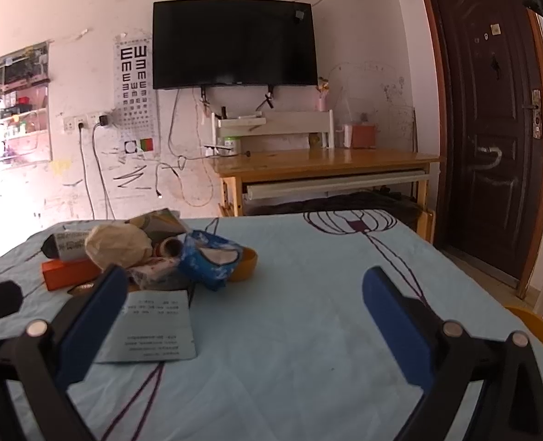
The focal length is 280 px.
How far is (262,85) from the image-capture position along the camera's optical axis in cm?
154.3

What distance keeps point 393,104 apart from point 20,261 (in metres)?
2.19

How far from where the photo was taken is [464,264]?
163.5 cm

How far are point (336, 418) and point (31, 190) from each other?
199.7 centimetres

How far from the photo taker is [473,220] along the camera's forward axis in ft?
5.22

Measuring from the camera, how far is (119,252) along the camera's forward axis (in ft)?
0.76

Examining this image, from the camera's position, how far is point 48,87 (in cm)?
117.6

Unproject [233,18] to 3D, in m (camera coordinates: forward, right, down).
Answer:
(1.311, -0.192, -1.148)

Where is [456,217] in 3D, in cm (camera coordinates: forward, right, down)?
(174.8, 135.3, 0.9)

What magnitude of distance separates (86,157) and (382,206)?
168.8cm

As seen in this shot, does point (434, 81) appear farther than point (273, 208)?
Yes

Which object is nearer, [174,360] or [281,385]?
[281,385]

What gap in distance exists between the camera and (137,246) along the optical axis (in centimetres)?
24.4

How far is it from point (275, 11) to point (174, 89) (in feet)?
2.54

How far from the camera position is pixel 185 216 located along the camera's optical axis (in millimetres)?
1648

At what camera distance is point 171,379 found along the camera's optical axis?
176 millimetres

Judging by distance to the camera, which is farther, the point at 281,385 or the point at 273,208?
the point at 273,208
